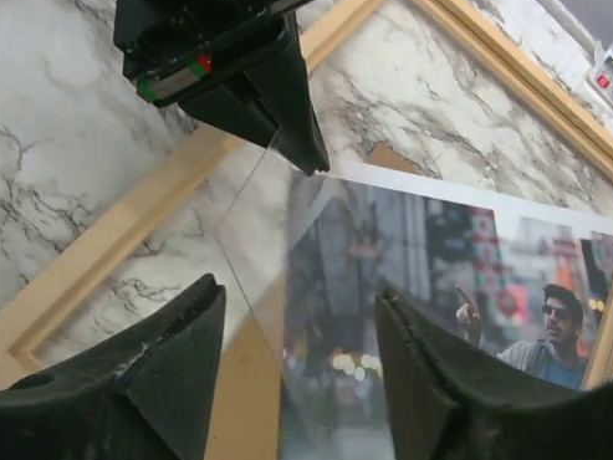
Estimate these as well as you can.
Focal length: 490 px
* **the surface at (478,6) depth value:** 18.7 in
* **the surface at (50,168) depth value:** 11.1 in
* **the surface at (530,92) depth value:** 17.5 in
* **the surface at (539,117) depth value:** 17.6 in
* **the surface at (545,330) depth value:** 14.0 in
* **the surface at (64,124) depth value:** 11.5 in
